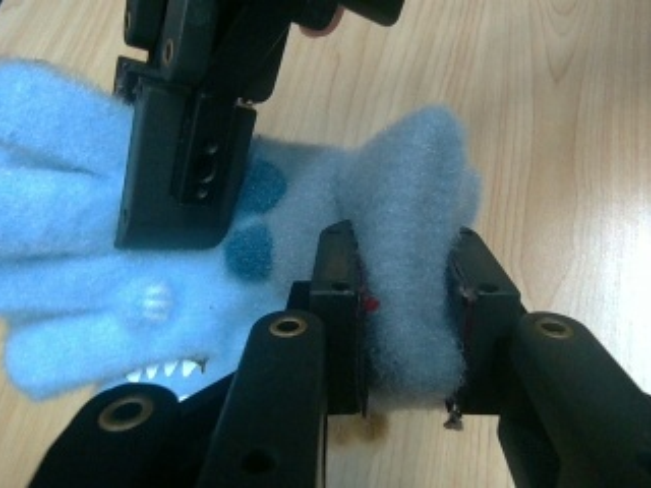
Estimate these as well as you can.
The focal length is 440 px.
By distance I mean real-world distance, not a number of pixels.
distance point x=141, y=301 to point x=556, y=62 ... 23.8 centimetres
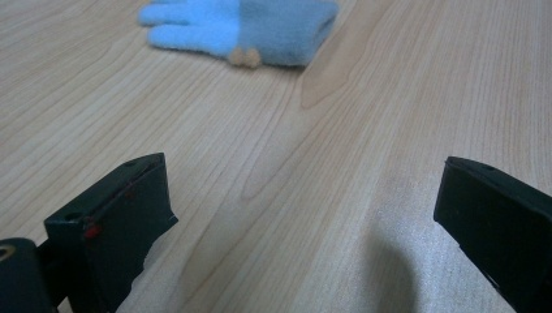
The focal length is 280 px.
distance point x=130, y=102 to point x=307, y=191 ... 10.6 centimetres
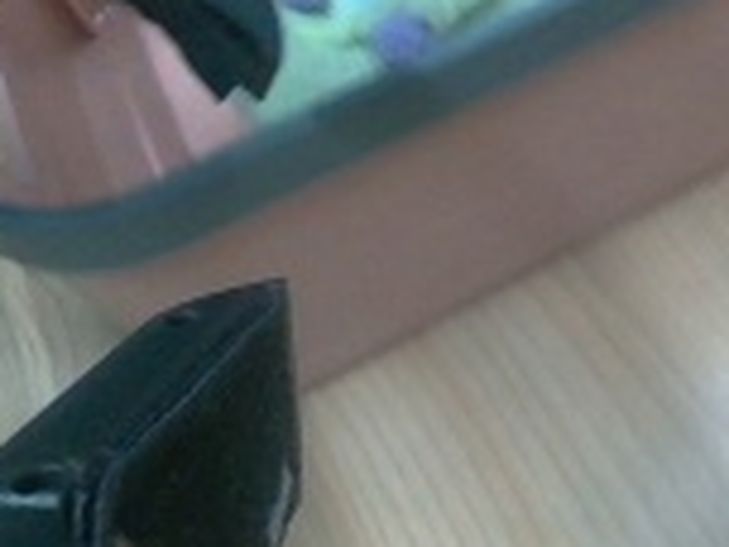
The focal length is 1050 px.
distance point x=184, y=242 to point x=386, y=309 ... 6.2 centimetres
